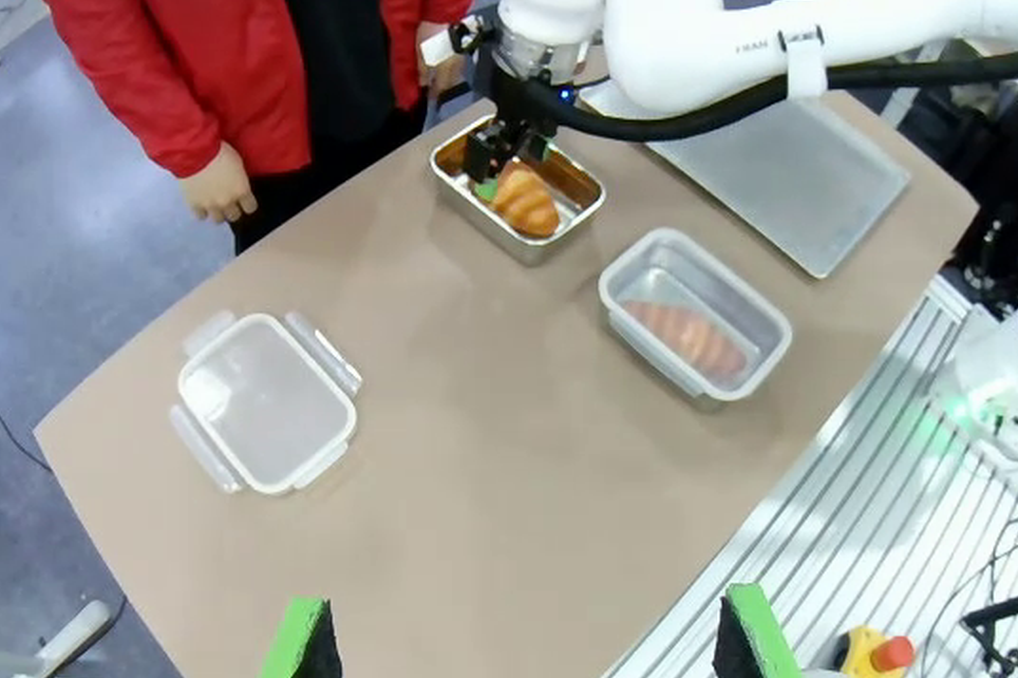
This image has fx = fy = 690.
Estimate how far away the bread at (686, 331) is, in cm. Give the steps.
Physical size ≈ 11.8 cm
Endpoints: (653, 304), (736, 373)
Apparent size = √((736 - 653)² + (373 - 304)²) = 108 px
Depth = focal length × physical size / apparent size = 690 × 11.8 / 108 = 75.4 cm
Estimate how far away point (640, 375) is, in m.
0.715
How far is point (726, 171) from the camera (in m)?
0.840
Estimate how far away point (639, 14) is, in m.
0.424
